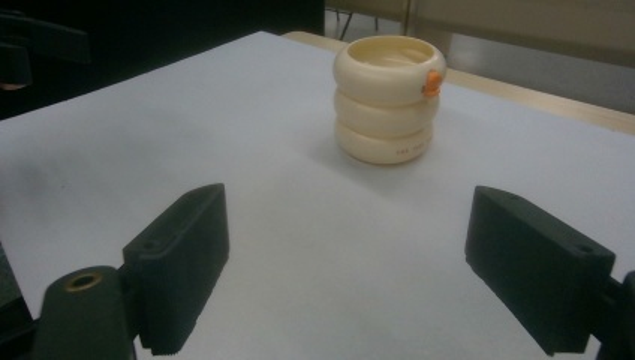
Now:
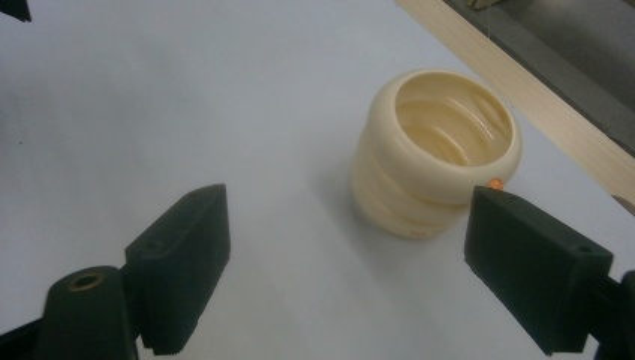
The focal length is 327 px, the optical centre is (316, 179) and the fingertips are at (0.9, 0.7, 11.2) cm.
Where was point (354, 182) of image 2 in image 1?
[339, 137]
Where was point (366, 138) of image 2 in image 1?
[337, 94]
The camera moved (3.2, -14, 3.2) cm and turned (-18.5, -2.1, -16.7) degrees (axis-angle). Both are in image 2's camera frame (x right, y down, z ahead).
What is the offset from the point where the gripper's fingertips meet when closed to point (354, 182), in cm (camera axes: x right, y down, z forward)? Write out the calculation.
In image 1: (339, 137)
Lens distortion: small
With the camera's turn undone = (339, 137) rotated by (18.5, 2.1, 16.7) degrees = (383, 34)
Shift in y = 34 - 182 = -148 px
Pixels from centre = 34 - 179 = -145 px
Depth = (focal length · move down - pixels from centre · move ahead) / shift = (327 · (-14) - (-145) · 3.2) / (-148) = (-4578 - (-464)) / (-148) = -4114 / (-148) = 27.8 cm
Right of the camera = (x - centre x) · depth / focal length = (354 - 316) · 27.8 / 327 = 3.2 cm
Down from the camera = (y - centre y) · depth / focal length = (182 - 179) · 27.8 / 327 = 0.3 cm
From the fingertips = (right, down, depth) - fingertips = (3.2, 0.3, 27.8) - (0.9, 0.7, 11.2) = (2.3, -0.4, 16.6) cm
Is that point where the fingertips would close? no
